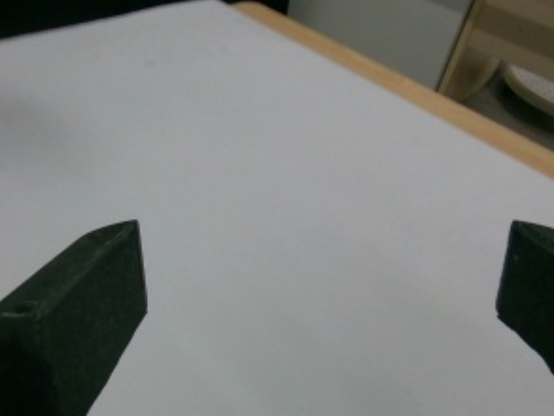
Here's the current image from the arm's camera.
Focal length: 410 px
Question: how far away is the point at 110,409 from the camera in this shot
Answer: The point at 110,409 sits about 20.0 cm away.

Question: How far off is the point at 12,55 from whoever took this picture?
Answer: It's roughly 42.6 cm from the lens.

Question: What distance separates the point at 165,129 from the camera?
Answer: Depth: 36.3 cm.

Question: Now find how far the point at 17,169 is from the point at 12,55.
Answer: Around 18.8 cm, point to point.

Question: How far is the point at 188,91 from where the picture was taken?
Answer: 41.2 cm or so.

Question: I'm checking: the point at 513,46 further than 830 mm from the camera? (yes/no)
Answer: yes

